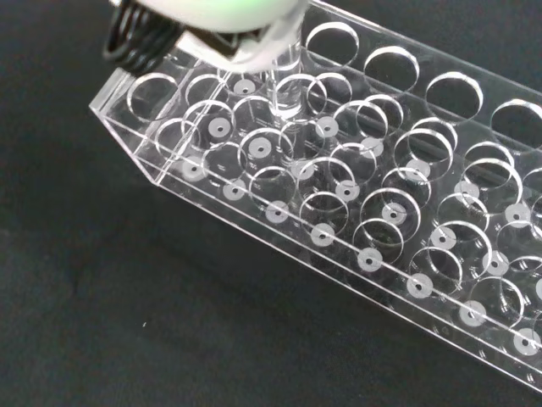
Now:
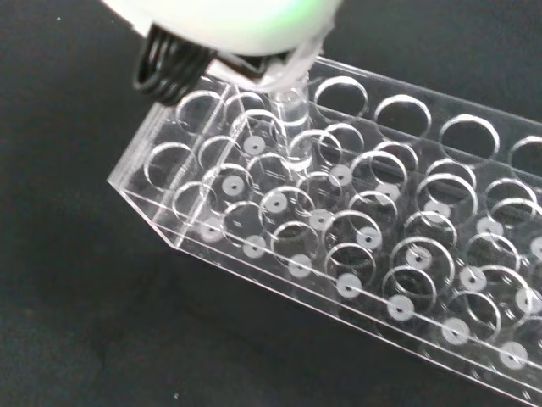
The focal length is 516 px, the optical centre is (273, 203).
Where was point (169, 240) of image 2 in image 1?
[151, 175]
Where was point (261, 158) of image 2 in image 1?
[249, 101]
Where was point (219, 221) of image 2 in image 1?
[200, 159]
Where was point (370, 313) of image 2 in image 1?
[340, 262]
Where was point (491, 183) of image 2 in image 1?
[472, 145]
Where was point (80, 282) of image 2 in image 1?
[59, 209]
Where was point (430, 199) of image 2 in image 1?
[412, 158]
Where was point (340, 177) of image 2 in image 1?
[326, 128]
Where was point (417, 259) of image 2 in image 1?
[392, 214]
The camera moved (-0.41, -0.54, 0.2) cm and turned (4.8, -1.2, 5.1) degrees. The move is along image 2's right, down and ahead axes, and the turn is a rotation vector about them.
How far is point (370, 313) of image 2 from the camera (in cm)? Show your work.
Same point in image 1: (340, 262)
Lens distortion: small
Corrected for the turn = (340, 262) rotated by (-4.8, 1.2, -5.1) degrees = (359, 300)
Disparity in y = 300 - 313 = -13 px
Pixels from centre = 300 - 203 = 97 px
Depth = (focal length * move down - pixels from centre * move ahead) / disparity = (516 * (-0.54) - 97 * 0.2) / (-13) = (-278.64 - 19.4) / (-13) = -298.04 / (-13) = 22.9 cm
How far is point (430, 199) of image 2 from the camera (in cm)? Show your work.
Same point in image 1: (412, 158)
Lens distortion: small
Corrected for the turn = (412, 158) rotated by (-4.8, 1.2, -5.1) degrees = (420, 188)
Disparity in y = 188 - 199 = -11 px
Pixels from centre = 188 - 203 = -15 px
Depth = (focal length * move down - pixels from centre * move ahead) / disparity = (516 * (-0.54) - (-15) * 0.2) / (-11) = (-278.64 - (-3)) / (-11) = -275.64 / (-11) = 25.1 cm
